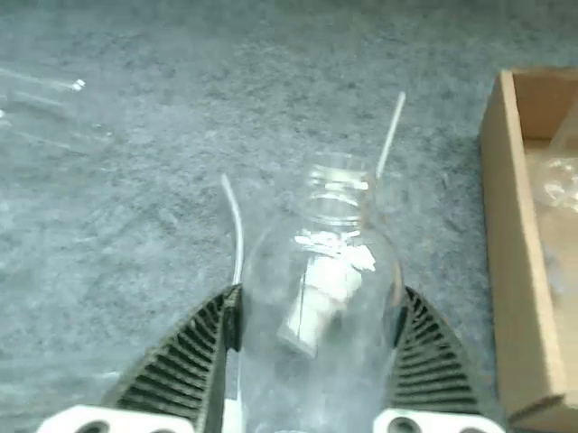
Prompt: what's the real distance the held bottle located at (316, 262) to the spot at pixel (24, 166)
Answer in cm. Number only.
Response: 21.8

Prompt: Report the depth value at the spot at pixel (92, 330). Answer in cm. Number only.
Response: 18.0

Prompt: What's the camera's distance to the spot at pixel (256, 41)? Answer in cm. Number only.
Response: 29.3

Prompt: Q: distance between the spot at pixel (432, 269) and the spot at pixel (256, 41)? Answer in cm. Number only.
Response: 20.5

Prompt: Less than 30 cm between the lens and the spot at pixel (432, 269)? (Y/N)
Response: Y

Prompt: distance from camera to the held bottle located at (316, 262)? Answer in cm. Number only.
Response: 9.6

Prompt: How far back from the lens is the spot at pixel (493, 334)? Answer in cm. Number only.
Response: 17.2

